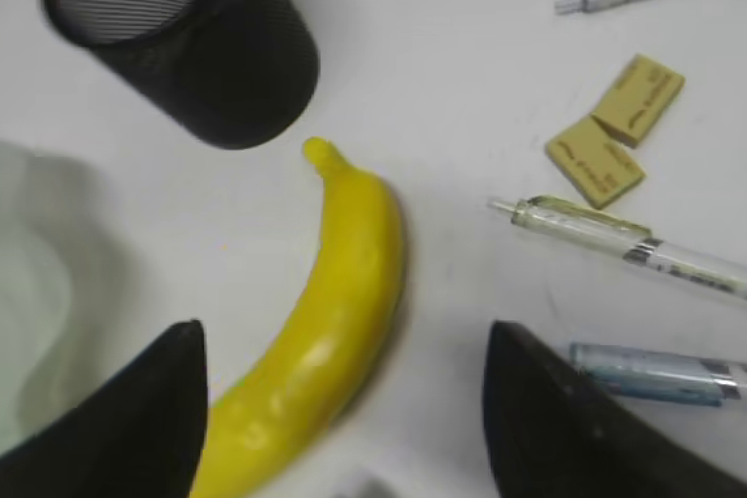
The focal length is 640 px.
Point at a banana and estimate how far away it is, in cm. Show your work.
Position in the image: (329, 324)
Edges: (259, 488), (370, 173)
Span in the image = sqrt((370 - 259)^2 + (488 - 173)^2) = 334 px
Real span ≈ 13.3 cm
Depth = focal length * real span / span in the image = 640 * 13.3 / 334 = 25.5 cm
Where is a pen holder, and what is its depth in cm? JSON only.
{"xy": [191, 30], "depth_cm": 23.3}
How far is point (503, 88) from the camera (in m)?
0.290
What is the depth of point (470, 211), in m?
0.275
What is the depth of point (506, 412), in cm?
10.5
